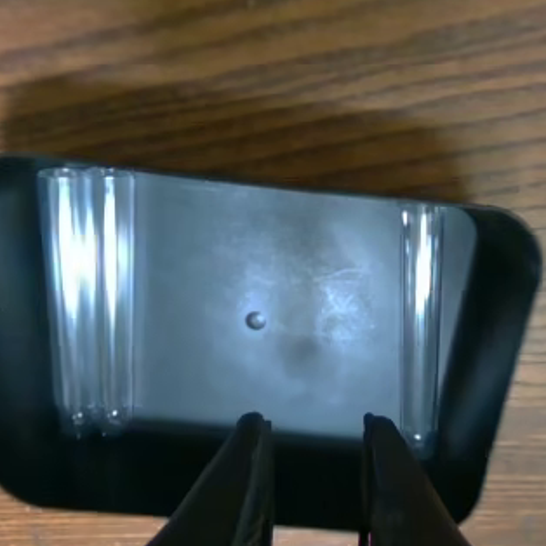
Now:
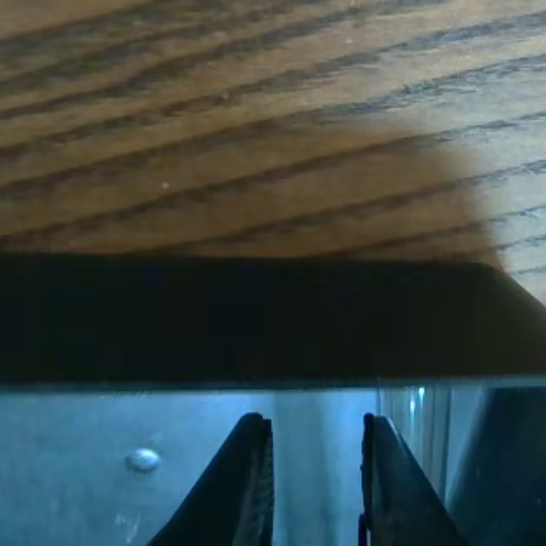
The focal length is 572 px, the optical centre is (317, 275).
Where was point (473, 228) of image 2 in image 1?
[455, 181]
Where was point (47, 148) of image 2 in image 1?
[248, 120]
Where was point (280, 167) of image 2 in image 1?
[356, 139]
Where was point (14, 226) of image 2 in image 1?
[222, 160]
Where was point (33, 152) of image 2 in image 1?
[241, 122]
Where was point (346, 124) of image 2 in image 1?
[390, 119]
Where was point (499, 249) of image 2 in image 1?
[469, 195]
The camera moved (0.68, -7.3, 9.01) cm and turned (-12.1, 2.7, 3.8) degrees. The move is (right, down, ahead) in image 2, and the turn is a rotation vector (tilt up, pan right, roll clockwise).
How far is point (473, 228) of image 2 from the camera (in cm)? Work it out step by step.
Match in image 1: (455, 181)
Lens distortion: small
Corrected for the turn = (455, 181) rotated by (12.1, -2.7, -3.8) degrees = (423, 43)
Parallax in y = 43 - 228 = -185 px
Pixels from centre = 43 - 275 = -232 px
Depth = (focal length * move down - pixels from centre * move ahead) / parallax = (572 * (-7.3) - (-232) * 9.01) / (-185) = (-4175.6 - (-2090.32)) / (-185) = -2085.28 / (-185) = 11.3 cm
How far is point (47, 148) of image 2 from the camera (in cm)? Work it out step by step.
Match in image 1: (248, 120)
Lens distortion: small
Corrected for the turn = (248, 120) rotated by (12.1, -2.7, -3.8) degrees = (198, -15)
Parallax in y = -15 - 148 = -163 px
Pixels from centre = -15 - 275 = -290 px
Depth = (focal length * move down - pixels from centre * move ahead) / parallax = (572 * (-7.3) - (-290) * 9.01) / (-163) = (-4175.6 - (-2612.9)) / (-163) = -1562.7 / (-163) = 9.6 cm
